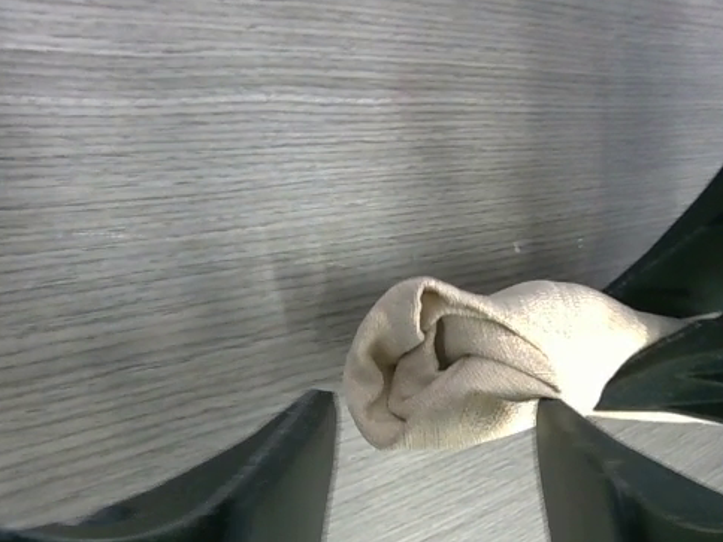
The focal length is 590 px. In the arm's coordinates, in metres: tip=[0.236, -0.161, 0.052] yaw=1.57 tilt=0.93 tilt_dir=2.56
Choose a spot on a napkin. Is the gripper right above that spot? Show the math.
Napkin: pixel (454, 363)
Where the gripper would land: (434, 410)
Error right in the picture ≈ 0.006 m
Error up in the picture ≈ 0.012 m
Picture right, in the arm's axes = (cos(yaw), sin(yaw)) = (cos(1.57), sin(1.57)) = (0.001, 1.000)
Picture up, in the arm's axes = (-sin(yaw), cos(yaw)) = (-1.000, 0.001)
Move = error right × picture right + error up × picture up = 0.006 × (0.001, 1.000) + 0.012 × (-1.000, 0.001) = (-0.012, 0.006) m
Goal = tip + move = (0.236, -0.161) + (-0.012, 0.006) = (0.224, -0.155) m
Length of the move = √((-0.012)² + 0.006²) = 0.013 m
Lined up (within 0.02 m)? 0.013 < 0.02, so yes
